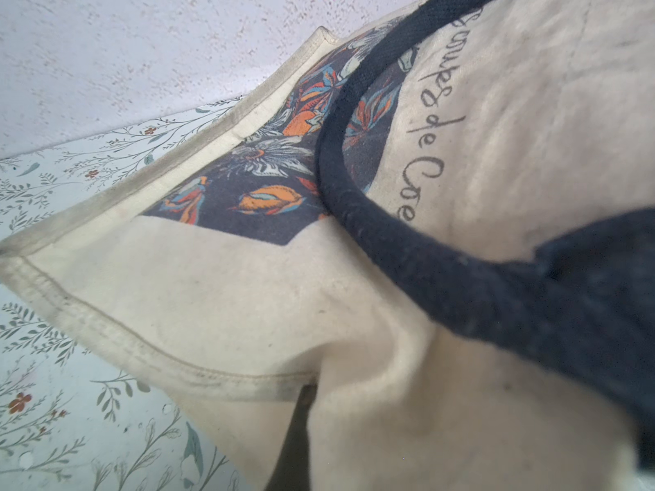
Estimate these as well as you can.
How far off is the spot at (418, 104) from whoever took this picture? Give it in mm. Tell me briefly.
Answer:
Looks like 125 millimetres.
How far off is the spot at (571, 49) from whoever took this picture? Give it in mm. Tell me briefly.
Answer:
Looks like 91 millimetres.
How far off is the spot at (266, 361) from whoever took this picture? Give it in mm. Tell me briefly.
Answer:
Looks like 82 millimetres.
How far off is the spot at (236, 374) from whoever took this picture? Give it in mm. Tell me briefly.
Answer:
Looks like 83 millimetres.
